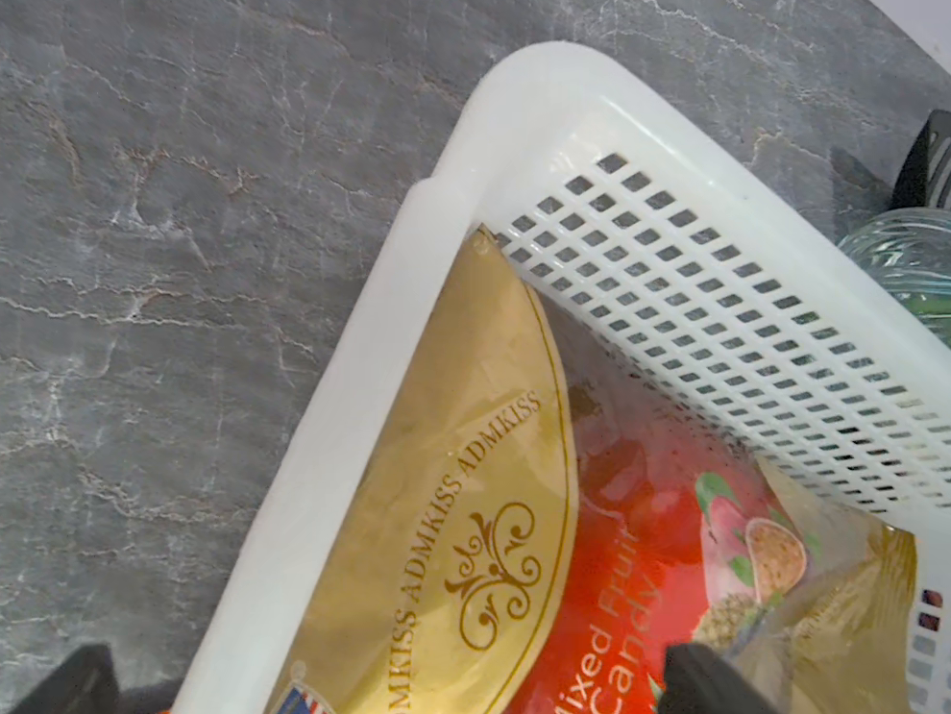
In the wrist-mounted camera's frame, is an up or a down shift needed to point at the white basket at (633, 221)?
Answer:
Up.
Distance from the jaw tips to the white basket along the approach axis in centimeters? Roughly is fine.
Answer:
Approx. 15 centimeters.
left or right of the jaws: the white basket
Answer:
Right.
